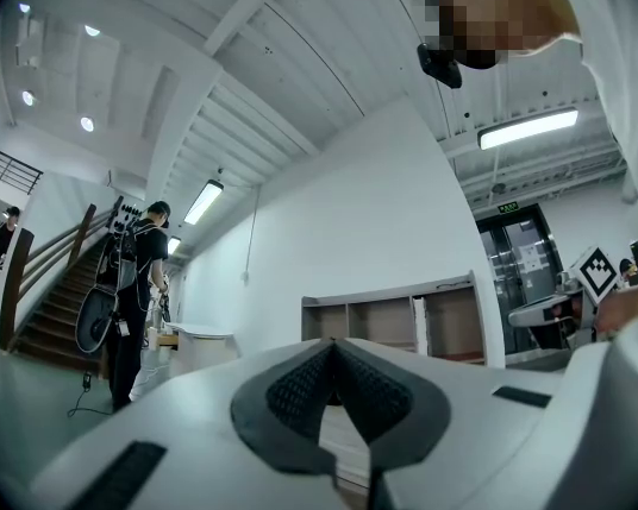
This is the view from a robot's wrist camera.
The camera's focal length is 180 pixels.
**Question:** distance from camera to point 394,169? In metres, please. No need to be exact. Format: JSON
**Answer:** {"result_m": 1.06}

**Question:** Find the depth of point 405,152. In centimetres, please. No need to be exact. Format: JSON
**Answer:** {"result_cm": 103}

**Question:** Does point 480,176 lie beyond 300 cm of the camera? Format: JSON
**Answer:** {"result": false}

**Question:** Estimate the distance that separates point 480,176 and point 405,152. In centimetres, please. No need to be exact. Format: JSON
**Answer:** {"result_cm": 175}

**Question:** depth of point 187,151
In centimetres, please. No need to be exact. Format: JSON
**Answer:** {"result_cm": 174}

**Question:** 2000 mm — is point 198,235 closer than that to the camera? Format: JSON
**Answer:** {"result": false}

